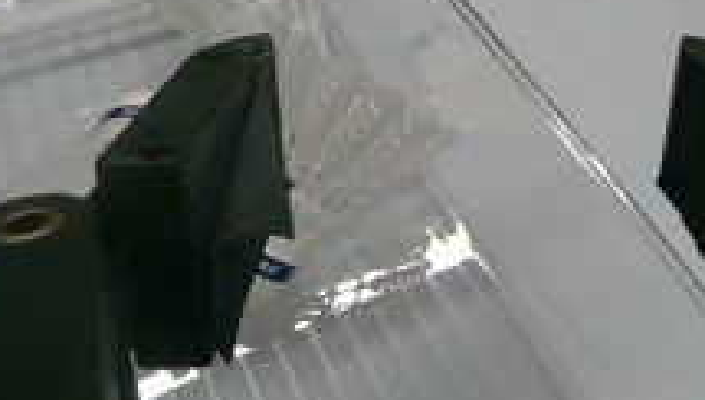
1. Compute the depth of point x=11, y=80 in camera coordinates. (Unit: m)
approx. 0.269 metres
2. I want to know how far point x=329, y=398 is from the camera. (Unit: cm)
approx. 20.9 centimetres
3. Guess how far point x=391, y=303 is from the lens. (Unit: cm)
approx. 22.4 centimetres
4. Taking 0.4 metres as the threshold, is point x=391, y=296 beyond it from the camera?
no
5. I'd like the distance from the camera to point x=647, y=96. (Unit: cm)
approx. 27.1 centimetres
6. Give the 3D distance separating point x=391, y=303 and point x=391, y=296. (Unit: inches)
approx. 0.1 inches
